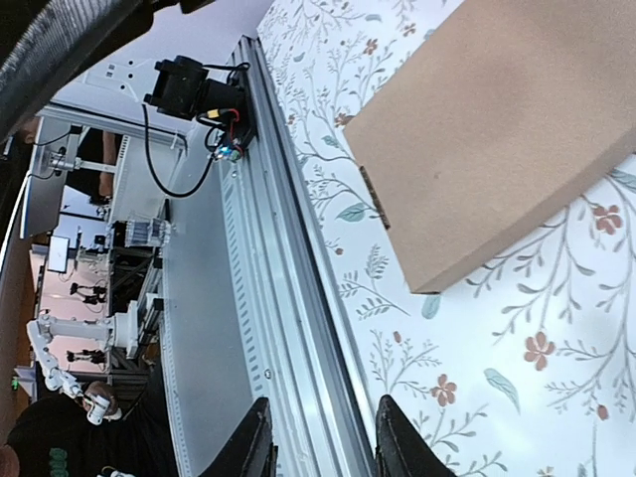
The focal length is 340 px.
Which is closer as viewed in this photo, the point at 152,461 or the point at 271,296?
the point at 271,296

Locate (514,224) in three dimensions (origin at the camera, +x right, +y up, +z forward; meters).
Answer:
(0.087, 0.006, 0.135)

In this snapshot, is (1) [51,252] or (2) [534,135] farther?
(1) [51,252]

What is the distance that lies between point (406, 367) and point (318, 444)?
0.395ft

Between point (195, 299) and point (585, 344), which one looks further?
point (195, 299)

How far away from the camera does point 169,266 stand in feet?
2.37

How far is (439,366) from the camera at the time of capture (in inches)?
7.28

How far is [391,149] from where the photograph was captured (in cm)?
19.9

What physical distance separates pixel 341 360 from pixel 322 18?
1.245ft

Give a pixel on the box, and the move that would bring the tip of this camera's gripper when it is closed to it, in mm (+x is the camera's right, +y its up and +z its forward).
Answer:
[497,128], offset (85, 105, 51)

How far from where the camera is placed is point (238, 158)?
46.3 centimetres

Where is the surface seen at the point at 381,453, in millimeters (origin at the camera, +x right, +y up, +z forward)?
(17, -61, 80)

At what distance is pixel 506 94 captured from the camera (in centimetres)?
14.1

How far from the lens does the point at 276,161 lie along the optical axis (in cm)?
38.7

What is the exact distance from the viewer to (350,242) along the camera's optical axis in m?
0.26

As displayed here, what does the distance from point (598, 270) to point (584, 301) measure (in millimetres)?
16

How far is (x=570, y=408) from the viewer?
11.8cm

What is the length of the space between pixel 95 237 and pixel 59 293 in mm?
816
